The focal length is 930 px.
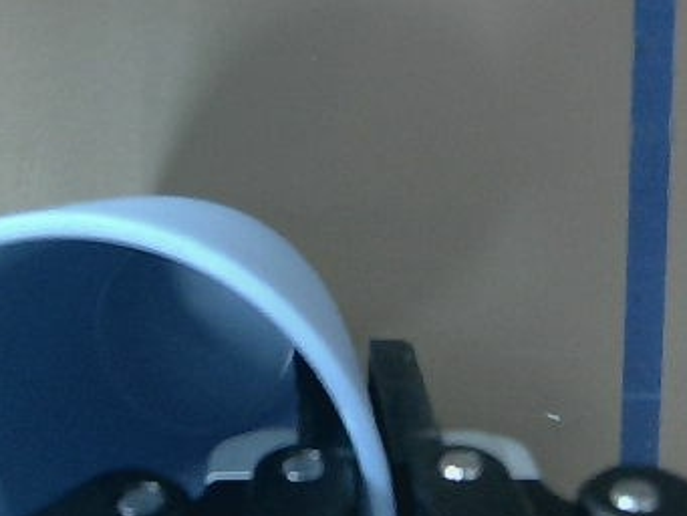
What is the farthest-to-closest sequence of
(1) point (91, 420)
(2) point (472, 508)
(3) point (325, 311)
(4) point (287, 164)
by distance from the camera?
1. (4) point (287, 164)
2. (1) point (91, 420)
3. (3) point (325, 311)
4. (2) point (472, 508)

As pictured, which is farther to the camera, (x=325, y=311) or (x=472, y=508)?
(x=325, y=311)

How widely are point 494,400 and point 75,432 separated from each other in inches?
4.05

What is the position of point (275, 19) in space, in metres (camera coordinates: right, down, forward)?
(-0.017, -0.058, 0.223)

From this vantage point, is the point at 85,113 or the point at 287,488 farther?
the point at 85,113

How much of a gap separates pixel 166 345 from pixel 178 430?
0.069ft

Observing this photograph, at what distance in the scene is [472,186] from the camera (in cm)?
23.1

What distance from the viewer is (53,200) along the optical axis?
0.768ft

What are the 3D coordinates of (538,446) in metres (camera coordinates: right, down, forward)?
(0.049, 0.047, 0.243)

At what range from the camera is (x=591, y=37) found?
0.733ft

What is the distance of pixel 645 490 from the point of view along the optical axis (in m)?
0.11

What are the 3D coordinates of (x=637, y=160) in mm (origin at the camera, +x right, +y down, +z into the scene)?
(71, -24, 229)

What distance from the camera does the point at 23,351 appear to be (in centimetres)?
18.9

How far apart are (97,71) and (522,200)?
11.0 centimetres

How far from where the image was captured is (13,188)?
23.3 cm

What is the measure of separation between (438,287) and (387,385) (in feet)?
0.31

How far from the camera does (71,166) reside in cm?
23.2

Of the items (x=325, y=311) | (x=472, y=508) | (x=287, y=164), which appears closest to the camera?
(x=472, y=508)

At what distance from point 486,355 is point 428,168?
49mm

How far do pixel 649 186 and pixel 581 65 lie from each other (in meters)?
0.03

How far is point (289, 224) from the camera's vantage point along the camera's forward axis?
0.764 ft

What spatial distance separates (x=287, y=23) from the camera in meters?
0.22

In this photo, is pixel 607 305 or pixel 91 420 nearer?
pixel 91 420
